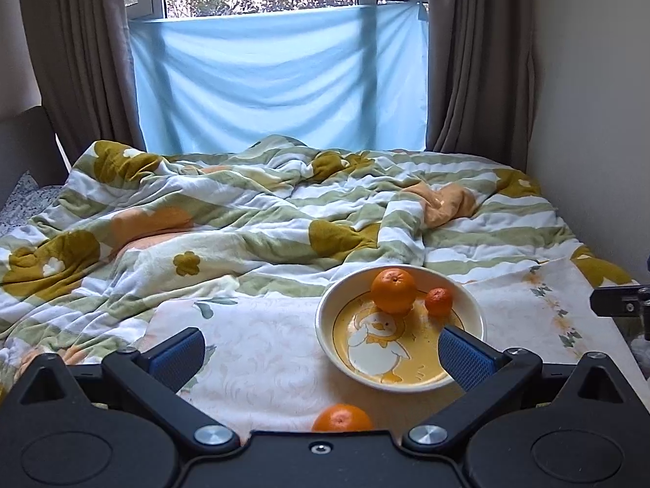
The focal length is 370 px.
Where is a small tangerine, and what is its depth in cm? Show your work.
Position in the image: (438, 301)
Edges: (438, 287), (438, 318)
Size in the image = 318 - 287 = 31 px
True size ≈ 3.8 cm
Distance = focal length * true size / size in the image = 370 * 3.8 / 31 = 45.4 cm
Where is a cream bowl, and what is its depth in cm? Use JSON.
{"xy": [470, 305], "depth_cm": 41.3}
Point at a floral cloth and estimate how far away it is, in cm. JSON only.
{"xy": [268, 346], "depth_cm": 41.6}
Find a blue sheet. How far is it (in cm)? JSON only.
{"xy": [280, 77], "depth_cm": 141.6}
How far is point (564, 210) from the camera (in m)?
1.094
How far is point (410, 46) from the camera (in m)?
1.349
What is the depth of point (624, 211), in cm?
77.4
